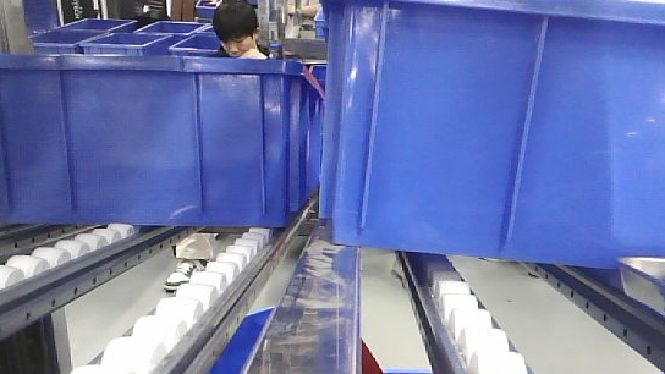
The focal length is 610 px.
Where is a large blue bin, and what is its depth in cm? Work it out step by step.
Position in the image: (176, 141)
Edge pixels: (133, 222), (136, 57)
Span in pixels = sqrt((136 - 133)^2 + (222 - 57)^2) = 165 px
Physical span: about 16.9 cm
Distance from the camera = focal length * physical span / span in pixels = 610 * 16.9 / 165 = 62.5 cm
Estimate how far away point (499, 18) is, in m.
0.380
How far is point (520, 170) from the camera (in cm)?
41.0
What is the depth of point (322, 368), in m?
0.254
